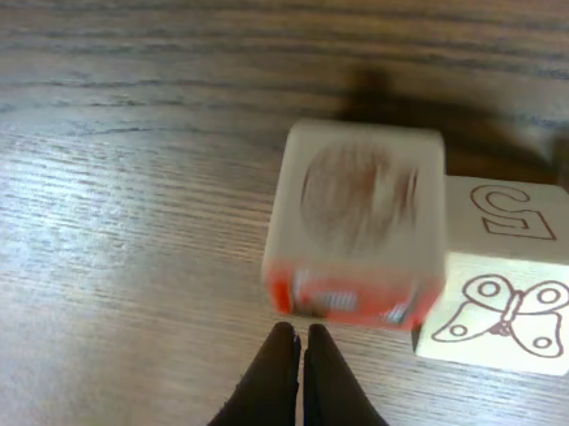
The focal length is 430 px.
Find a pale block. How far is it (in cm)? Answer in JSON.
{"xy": [531, 265], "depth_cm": 7.3}
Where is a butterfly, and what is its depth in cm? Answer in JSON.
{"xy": [503, 310], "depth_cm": 7.8}
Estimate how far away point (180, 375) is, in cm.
15.5
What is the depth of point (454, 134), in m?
0.095
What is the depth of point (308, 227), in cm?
7.4
